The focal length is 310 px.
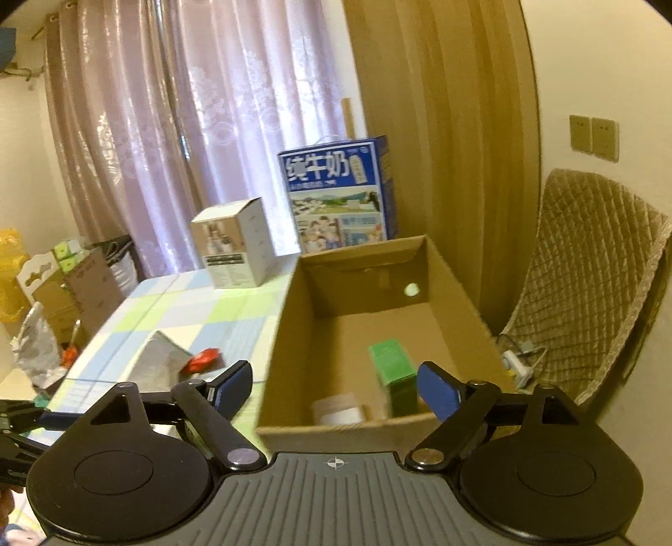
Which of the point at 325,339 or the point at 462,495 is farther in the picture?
the point at 325,339

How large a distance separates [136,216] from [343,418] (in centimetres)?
176.9

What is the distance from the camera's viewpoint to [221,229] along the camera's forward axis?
0.646 metres

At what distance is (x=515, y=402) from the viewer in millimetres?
77

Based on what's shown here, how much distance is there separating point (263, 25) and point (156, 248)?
54.13 inches

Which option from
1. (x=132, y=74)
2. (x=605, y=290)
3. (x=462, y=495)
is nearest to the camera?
(x=462, y=495)

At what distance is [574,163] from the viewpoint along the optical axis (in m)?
0.560

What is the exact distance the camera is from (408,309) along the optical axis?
537mm

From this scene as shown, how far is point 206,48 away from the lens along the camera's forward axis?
1144 mm

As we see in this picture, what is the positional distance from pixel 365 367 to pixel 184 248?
154.5 centimetres

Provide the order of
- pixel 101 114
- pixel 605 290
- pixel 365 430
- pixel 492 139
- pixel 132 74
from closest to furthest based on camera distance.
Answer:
pixel 365 430 → pixel 605 290 → pixel 492 139 → pixel 132 74 → pixel 101 114

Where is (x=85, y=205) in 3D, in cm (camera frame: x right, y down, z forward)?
(-162.5, -56.0, 152.7)

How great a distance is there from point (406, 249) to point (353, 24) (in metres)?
0.563

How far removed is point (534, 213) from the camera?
0.785m

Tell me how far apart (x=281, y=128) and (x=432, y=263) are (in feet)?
4.129

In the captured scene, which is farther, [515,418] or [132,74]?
[132,74]

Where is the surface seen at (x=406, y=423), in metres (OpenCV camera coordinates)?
(0.052, 0.097, 0.210)

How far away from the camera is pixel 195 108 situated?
4.218 ft

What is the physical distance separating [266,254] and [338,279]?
0.987ft

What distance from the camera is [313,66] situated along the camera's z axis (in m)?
1.218

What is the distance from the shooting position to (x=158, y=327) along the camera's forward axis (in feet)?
2.090

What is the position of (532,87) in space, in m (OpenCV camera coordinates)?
(0.538, -0.552, 0.595)
